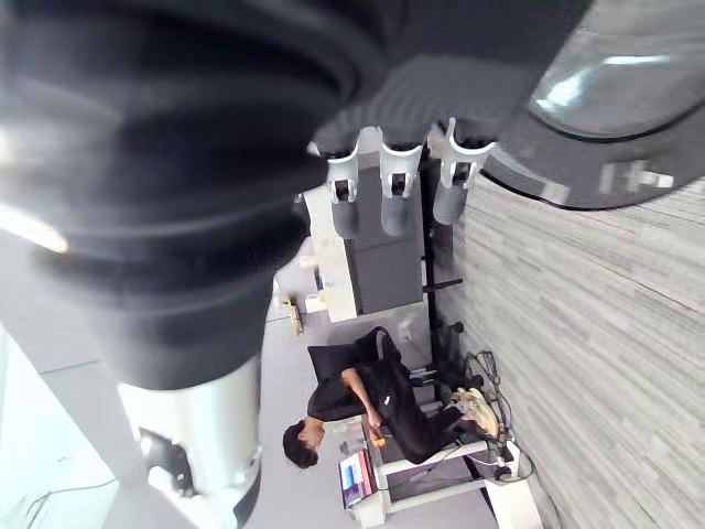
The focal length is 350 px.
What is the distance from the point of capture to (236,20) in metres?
0.044

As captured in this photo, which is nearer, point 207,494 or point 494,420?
point 207,494

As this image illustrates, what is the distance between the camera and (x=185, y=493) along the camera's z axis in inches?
3.33

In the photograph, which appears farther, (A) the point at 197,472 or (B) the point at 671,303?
(B) the point at 671,303

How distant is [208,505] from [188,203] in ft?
0.248

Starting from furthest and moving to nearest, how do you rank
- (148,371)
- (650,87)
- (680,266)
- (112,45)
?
(680,266) → (650,87) → (148,371) → (112,45)

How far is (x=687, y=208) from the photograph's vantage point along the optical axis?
2.440 feet

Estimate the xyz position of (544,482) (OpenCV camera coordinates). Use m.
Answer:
(0.914, 0.879, 1.526)

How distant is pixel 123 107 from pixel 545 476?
1.938m

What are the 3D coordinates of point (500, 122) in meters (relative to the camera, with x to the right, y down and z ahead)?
(0.043, -0.042, 0.092)

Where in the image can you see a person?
(364, 402)

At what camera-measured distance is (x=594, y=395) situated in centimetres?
111.4

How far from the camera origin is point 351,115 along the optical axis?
81 millimetres

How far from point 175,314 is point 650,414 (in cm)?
127.5

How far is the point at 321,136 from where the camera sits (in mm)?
116

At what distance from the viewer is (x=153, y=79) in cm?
4.5

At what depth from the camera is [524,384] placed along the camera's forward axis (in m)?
1.519

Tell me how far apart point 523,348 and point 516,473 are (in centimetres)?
71.8
